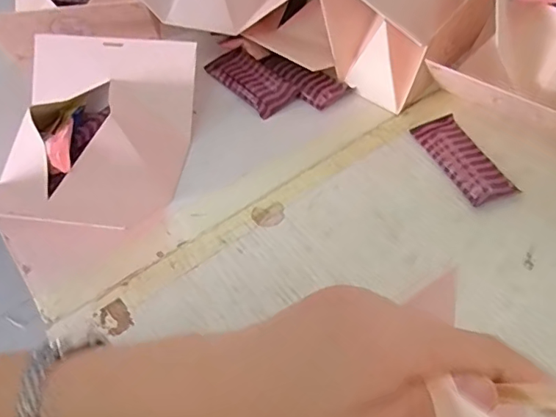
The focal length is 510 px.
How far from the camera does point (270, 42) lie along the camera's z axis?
1.697ft

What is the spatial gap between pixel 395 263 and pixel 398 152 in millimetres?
113

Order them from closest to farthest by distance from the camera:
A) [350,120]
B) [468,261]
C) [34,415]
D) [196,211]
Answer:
[34,415] < [468,261] < [196,211] < [350,120]

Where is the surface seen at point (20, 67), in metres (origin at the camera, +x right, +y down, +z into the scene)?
(-0.283, -0.155, 0.562)

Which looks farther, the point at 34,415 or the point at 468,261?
the point at 468,261

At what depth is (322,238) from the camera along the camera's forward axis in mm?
399

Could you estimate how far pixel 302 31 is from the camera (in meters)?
0.531

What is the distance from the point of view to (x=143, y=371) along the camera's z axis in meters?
0.212

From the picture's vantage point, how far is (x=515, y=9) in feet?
1.277

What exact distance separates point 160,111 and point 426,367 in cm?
34.4

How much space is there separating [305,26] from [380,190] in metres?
0.214

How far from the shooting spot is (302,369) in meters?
0.186

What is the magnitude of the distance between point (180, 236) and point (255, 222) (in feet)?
0.201

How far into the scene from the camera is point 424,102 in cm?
48.2

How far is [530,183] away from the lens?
0.418 m

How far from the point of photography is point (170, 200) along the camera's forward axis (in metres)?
0.429

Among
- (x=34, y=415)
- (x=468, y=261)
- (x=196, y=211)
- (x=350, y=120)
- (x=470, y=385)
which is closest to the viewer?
(x=470, y=385)

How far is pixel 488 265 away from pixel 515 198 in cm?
7.0

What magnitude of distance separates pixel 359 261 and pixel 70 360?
222 mm

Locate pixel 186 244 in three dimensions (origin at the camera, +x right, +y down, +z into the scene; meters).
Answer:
(-0.072, 0.028, 0.401)

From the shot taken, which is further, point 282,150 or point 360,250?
point 282,150

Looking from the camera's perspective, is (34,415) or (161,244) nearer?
(34,415)

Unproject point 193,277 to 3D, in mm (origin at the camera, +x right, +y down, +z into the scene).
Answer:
(-63, 52, 383)
